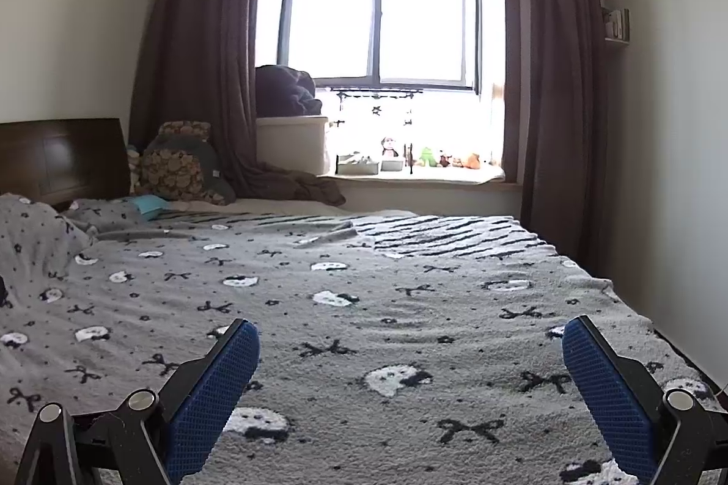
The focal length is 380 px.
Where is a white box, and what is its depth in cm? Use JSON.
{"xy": [292, 143], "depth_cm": 188.6}
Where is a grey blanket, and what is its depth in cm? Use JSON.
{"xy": [408, 366], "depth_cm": 54.8}
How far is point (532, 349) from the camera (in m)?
0.580
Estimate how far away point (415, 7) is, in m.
2.410
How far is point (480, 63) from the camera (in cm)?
243.4
